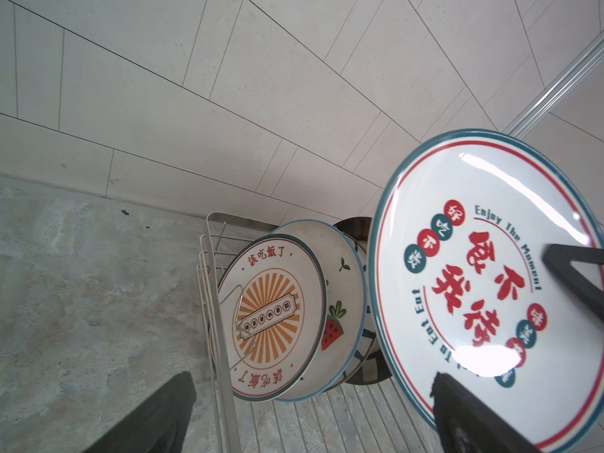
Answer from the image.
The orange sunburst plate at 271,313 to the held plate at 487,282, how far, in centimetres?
22.2 cm
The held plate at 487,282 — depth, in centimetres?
17.6 cm
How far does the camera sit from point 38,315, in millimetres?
270 mm
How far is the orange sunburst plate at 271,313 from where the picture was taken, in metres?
0.303 m
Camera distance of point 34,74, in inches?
12.7 in
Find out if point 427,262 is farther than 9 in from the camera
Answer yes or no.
no
